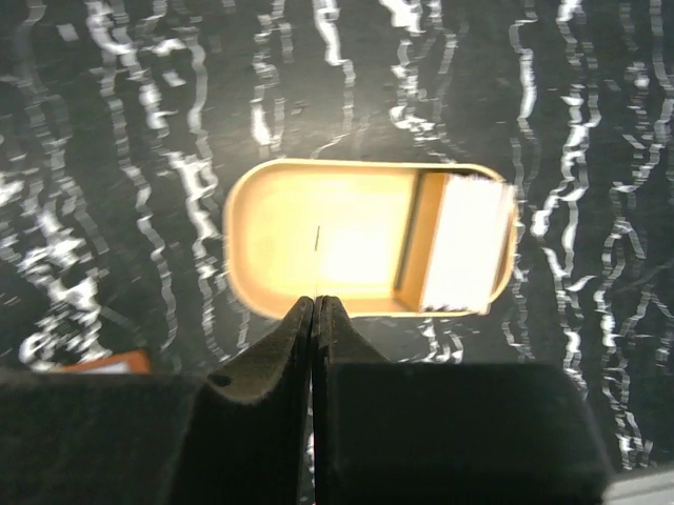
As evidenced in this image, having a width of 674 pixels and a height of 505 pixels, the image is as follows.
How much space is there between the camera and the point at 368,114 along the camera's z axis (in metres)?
0.294

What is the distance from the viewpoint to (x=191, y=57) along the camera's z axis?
27.3 cm

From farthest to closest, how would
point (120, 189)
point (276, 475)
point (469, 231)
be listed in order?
point (120, 189) > point (469, 231) > point (276, 475)

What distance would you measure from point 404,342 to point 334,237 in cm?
10.3

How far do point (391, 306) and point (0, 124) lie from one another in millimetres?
283

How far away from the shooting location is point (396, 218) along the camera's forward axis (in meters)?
0.303

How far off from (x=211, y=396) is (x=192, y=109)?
27.8 cm

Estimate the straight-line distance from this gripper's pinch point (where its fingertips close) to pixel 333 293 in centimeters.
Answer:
16.0

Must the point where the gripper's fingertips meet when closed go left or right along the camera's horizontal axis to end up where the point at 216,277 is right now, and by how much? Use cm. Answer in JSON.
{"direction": "left", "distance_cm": 8.0}

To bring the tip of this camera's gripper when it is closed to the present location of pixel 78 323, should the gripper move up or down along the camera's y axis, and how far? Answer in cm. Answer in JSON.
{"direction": "down", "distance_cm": 3.1}

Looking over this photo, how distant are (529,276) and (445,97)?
15.5 centimetres

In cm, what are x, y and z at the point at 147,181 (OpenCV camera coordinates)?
(-13.1, -5.2, 28.4)

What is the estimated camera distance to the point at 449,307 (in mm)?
263

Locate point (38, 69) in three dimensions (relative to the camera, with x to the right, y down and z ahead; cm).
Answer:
(-19.3, -12.0, 26.4)

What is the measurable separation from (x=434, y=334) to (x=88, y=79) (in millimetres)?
305

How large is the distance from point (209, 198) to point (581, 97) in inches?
11.31

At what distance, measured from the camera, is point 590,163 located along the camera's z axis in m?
0.321

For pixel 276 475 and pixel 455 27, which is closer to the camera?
pixel 276 475

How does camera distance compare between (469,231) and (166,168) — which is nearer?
(469,231)

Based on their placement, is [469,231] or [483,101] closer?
[469,231]

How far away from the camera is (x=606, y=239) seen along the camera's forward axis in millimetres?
334

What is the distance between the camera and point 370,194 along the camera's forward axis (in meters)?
0.298

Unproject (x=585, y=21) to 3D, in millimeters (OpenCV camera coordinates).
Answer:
(181, -173, 301)

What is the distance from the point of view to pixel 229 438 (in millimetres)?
49

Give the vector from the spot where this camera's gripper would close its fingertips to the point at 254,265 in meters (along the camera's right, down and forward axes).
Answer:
(-0.052, -0.010, 0.149)

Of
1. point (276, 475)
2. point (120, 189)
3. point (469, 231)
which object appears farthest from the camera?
point (120, 189)

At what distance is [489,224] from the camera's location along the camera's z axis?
25.6 cm
